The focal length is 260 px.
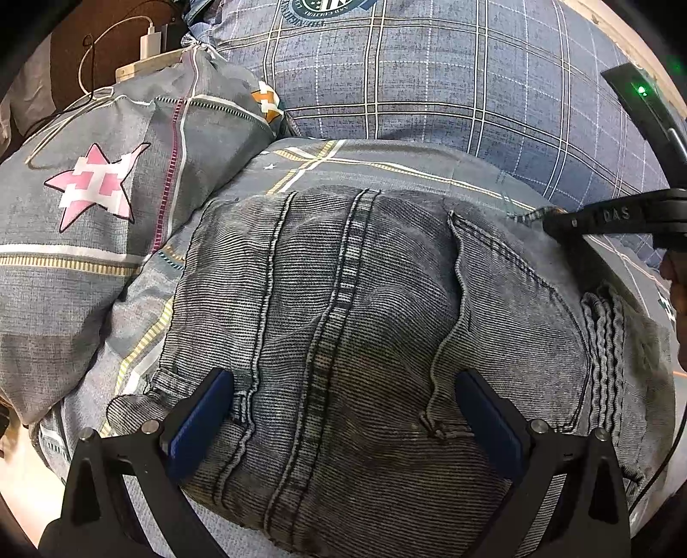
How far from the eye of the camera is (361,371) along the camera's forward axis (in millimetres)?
91

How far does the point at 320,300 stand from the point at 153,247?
6.31 inches

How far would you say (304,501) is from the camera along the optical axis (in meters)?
0.070

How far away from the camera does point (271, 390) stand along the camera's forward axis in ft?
0.301

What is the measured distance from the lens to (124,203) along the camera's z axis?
0.140 m

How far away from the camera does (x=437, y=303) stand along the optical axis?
10.7 centimetres

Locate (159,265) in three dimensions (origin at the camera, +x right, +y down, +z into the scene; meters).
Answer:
(-0.136, -0.021, 0.162)

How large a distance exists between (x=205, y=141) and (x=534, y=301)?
1.020 ft

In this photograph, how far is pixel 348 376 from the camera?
9.0 cm

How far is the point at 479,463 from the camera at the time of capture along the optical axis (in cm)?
7.3

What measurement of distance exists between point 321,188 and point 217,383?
109mm

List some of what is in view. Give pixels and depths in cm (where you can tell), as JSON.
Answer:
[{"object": "grey denim pants", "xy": [365, 309], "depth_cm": 10.0}, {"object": "grey patterned bedsheet", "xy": [386, 168], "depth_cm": 26.3}, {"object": "blue plaid duvet", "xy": [429, 69]}, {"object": "pink star", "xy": [94, 189]}]

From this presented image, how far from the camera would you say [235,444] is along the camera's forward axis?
8.8 cm

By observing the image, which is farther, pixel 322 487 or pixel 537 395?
pixel 537 395

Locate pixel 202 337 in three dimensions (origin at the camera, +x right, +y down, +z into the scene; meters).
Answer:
(-0.062, 0.019, 0.105)

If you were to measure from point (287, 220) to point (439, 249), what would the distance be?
0.075m

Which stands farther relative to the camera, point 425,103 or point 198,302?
point 425,103

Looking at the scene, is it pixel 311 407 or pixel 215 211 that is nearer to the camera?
pixel 311 407
